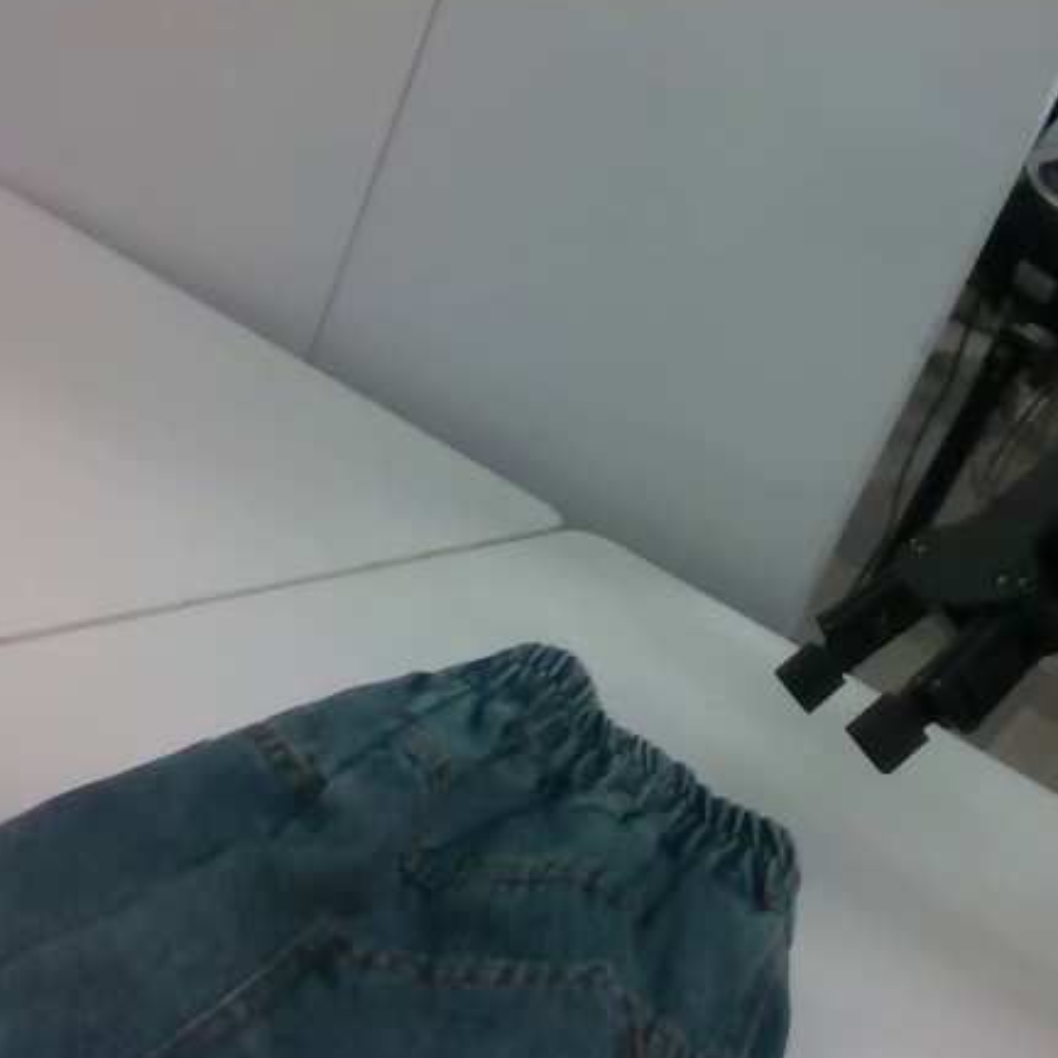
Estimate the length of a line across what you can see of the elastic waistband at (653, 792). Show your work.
Actual size ≈ 14.1 cm
Opposite edges: (491, 657), (790, 906)
Apparent size = √((790 − 491)² + (906 − 657)²) = 389 px
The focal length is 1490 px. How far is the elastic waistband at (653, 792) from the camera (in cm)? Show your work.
Distance from the camera = focal length × actual size / apparent size = 1490 × 14.1 / 389 = 54.0 cm
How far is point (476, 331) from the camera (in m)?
0.954
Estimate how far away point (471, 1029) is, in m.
0.393
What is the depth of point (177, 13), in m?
1.016
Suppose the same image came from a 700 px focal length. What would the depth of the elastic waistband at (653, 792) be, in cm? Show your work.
Distance from the camera = focal length × actual size / apparent size = 700 × 14.1 / 389 = 25.4 cm
